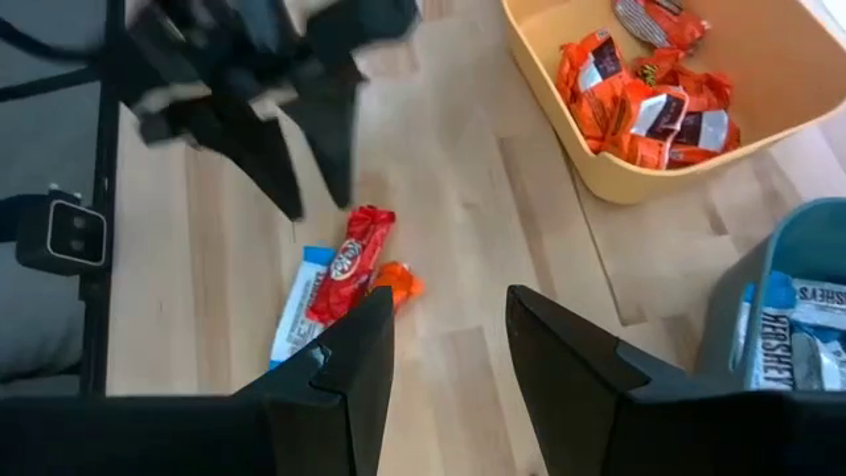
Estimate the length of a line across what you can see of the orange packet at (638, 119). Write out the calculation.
True size: about 4.0 cm
Endpoints: (617, 112), (676, 133)
Size in pixels = sqrt((676 - 617)^2 + (133 - 112)^2) = 63 px
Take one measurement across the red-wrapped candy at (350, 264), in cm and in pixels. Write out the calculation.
True size: about 2.7 cm
Endpoints: (335, 258), (370, 273)
Size in pixels = sqrt((370 - 335)^2 + (273 - 258)^2) = 38 px
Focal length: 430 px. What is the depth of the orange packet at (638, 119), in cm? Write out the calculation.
Distance from the camera = focal length * true size / size in pixels = 430 * 4.0 / 63 = 27.3 cm
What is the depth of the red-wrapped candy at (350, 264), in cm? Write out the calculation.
Distance from the camera = focal length * true size / size in pixels = 430 * 2.7 / 38 = 30.6 cm
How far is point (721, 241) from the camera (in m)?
0.285
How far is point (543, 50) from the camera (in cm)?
34.4
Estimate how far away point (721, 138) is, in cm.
28.4
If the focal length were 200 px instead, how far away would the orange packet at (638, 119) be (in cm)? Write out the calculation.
Distance from the camera = focal length * true size / size in pixels = 200 * 4.0 / 63 = 12.7 cm
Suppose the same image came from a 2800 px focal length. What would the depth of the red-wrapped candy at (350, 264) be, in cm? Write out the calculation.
Distance from the camera = focal length * true size / size in pixels = 2800 * 2.7 / 38 = 198.9 cm
